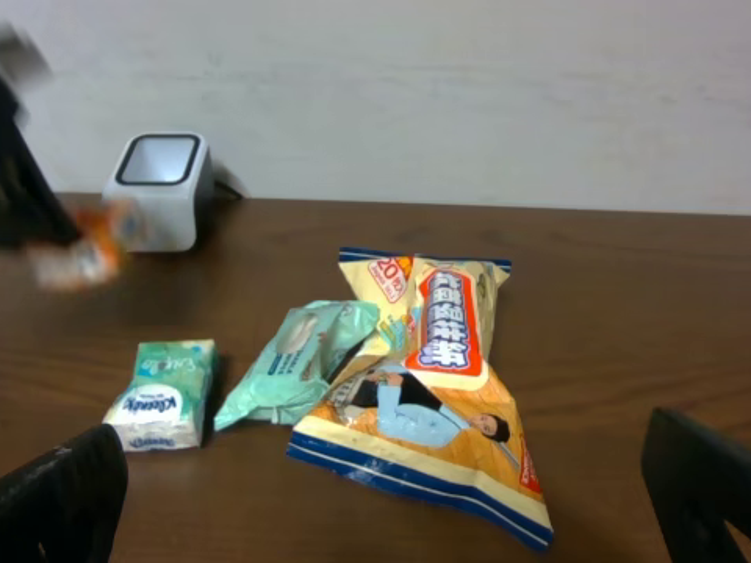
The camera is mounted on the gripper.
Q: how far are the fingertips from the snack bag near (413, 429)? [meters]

0.176

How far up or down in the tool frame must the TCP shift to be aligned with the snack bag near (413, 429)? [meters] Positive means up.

-0.110

